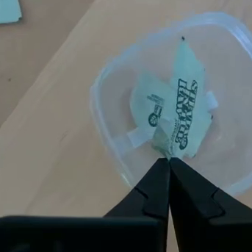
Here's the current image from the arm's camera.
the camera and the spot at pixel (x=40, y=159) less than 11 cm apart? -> no
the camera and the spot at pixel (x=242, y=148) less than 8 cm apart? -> no
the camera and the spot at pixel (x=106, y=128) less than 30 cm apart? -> yes
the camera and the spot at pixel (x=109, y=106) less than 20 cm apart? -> yes
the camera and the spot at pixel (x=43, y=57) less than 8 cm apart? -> no
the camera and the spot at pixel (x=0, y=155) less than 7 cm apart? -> no
